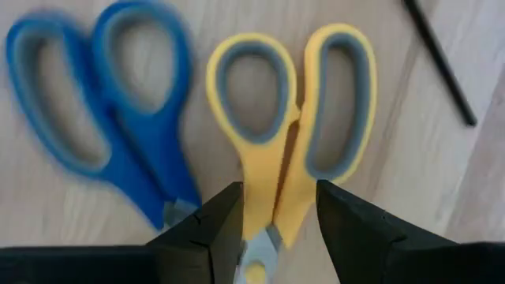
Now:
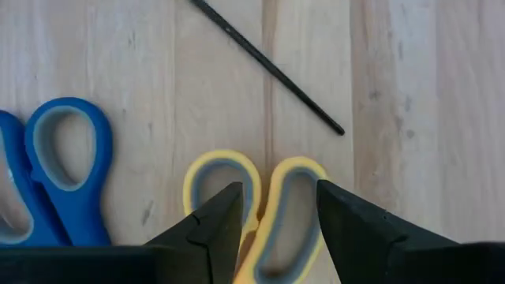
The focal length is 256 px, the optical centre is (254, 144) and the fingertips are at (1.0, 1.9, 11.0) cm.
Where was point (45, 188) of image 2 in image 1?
[120, 111]
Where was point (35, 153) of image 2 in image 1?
[107, 70]
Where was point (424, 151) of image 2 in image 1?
out of view
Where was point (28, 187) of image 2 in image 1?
[101, 109]
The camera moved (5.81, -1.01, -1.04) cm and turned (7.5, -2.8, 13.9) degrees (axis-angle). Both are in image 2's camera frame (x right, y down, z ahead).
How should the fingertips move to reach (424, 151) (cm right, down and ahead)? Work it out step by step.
Match in image 1: out of view, so can't triangulate
Depth by eye ≈ 13.5 cm
Right of the camera = (x - centre x) · depth / focal length = (424 - 254) · 13.5 / 256 = 9.0 cm
Down from the camera = (y - centre y) · depth / focal length = (151 - 144) · 13.5 / 256 = 0.4 cm
From the fingertips = (right, down, depth) - fingertips = (9.0, 0.4, 13.5) - (1.0, 1.9, 11.0) = (8.0, -1.5, 2.5) cm
Would closing now pinch that exact spot? no
